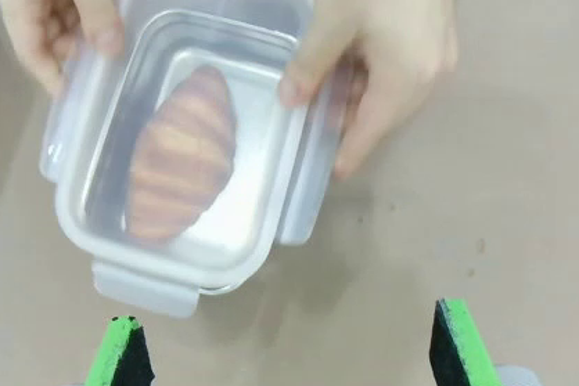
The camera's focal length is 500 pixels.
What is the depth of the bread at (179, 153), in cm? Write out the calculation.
True span ≈ 6.6 cm
Opposite edges: (134, 148), (233, 160)
Apparent span = sqrt((233 - 134)^2 + (160 - 148)^2) = 100 px
Depth = focal length * true span / apparent span = 500 * 6.6 / 100 = 33.0 cm
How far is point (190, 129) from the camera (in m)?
0.323
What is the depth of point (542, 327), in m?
0.372
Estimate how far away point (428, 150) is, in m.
0.381
